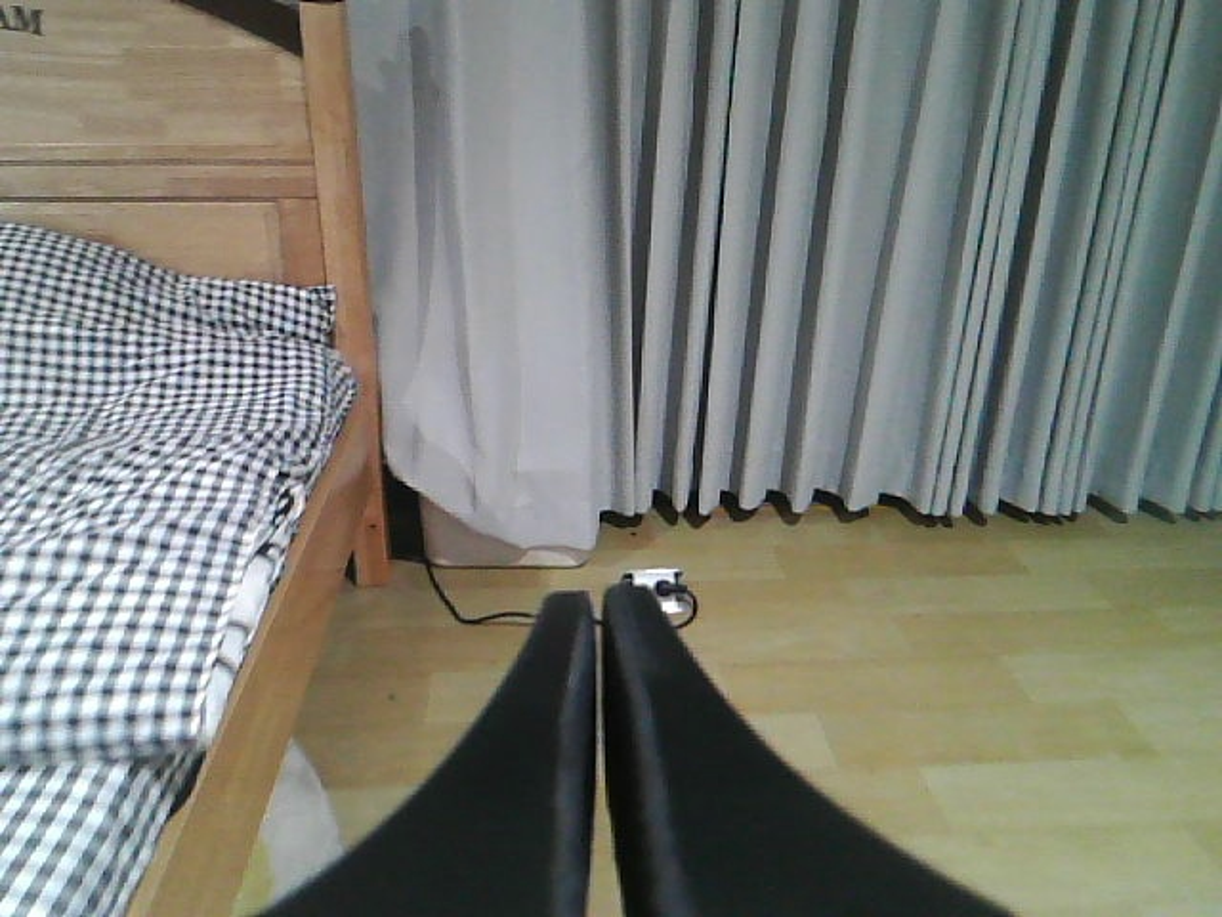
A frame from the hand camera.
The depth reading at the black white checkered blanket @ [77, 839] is 0.671 m.
